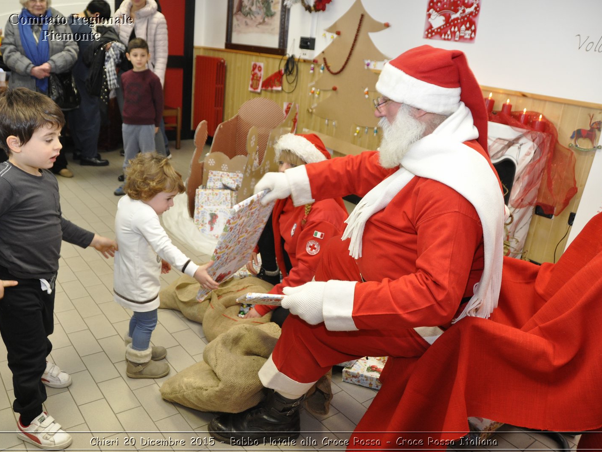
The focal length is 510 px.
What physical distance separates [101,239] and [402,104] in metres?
1.32

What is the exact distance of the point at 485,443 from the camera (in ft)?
7.08

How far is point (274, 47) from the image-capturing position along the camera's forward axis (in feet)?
19.8

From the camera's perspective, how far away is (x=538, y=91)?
149 inches

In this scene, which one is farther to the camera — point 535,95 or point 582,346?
point 535,95

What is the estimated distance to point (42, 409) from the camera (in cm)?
194

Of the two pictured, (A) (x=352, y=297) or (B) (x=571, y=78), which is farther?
(B) (x=571, y=78)

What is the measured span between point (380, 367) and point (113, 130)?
5035 mm

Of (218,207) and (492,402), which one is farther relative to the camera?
(218,207)

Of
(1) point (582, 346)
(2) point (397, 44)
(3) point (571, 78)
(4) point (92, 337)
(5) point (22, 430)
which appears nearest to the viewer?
(1) point (582, 346)

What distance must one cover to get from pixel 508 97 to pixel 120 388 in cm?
341

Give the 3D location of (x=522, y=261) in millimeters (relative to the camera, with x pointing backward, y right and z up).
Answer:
(-2041, 885, -141)

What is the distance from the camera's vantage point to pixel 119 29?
205 inches

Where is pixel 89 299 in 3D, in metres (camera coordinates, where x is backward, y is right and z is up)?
(-2.90, -1.22, -0.43)

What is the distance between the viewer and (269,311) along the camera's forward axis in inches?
103

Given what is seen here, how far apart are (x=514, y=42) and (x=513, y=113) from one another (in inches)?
21.3

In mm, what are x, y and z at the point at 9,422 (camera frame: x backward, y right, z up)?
(-1971, -1140, -769)

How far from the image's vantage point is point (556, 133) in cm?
364

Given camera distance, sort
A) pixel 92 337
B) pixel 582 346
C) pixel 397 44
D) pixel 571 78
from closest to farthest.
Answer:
1. pixel 582 346
2. pixel 92 337
3. pixel 571 78
4. pixel 397 44

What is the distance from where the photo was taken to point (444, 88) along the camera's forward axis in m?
1.68

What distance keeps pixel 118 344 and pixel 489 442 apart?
1.79 meters

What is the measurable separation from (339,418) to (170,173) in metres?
1.28

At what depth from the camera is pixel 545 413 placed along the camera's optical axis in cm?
154
